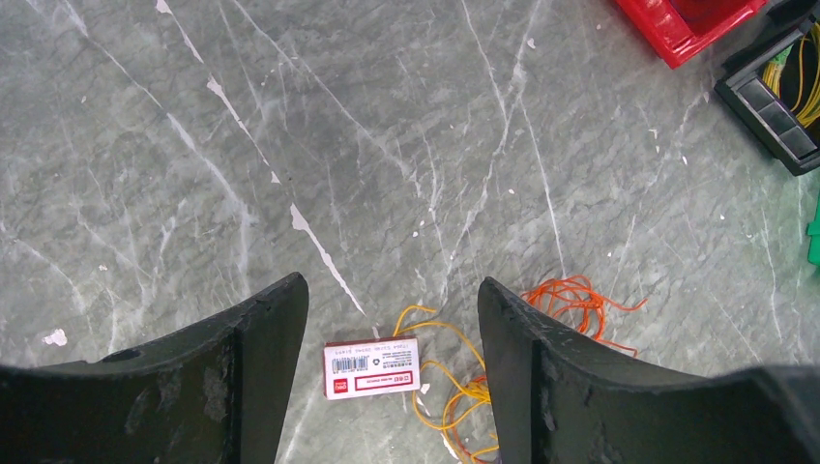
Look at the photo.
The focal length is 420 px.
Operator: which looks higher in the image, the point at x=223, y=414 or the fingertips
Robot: the fingertips
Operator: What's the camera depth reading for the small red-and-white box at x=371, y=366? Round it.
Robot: 30 cm
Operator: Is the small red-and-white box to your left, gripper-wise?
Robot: yes
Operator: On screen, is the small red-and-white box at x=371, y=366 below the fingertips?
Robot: yes
